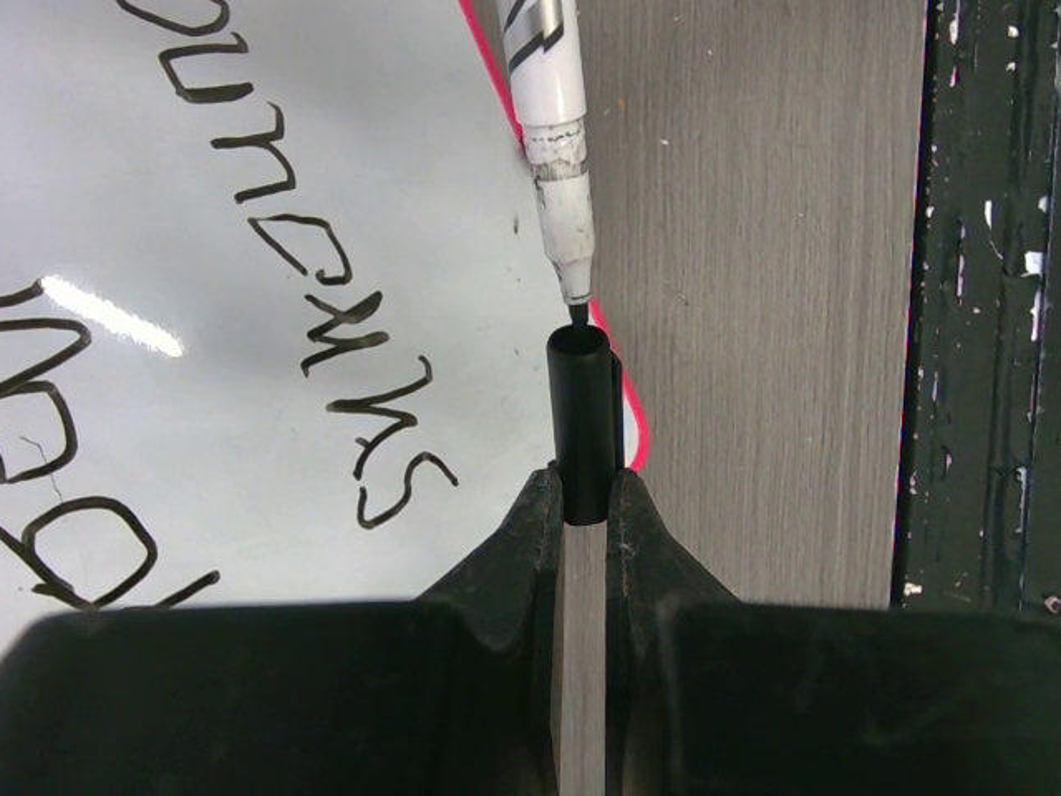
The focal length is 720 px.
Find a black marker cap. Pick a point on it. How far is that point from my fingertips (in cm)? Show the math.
Where the fingertips would meet: at (580, 488), depth ~ 14.9 cm
Black marker cap: at (586, 372), depth ~ 11.9 cm
Forward = object depth - fingertip depth = 11.9 - 14.9 = -3.0 cm
Right of the fingertips ~ 0.1 cm
Down from the fingertips ~ -2.3 cm
Distance = sqrt(forward**2 + right**2 + down**2) = sqrt((-3.0)**2 + 0.1**2 + (-2.3)**2) = 3.8 cm
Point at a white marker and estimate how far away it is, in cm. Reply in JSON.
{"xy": [542, 62], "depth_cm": 9.1}
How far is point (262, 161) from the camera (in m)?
0.254
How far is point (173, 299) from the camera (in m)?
0.226
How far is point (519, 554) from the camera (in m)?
0.098
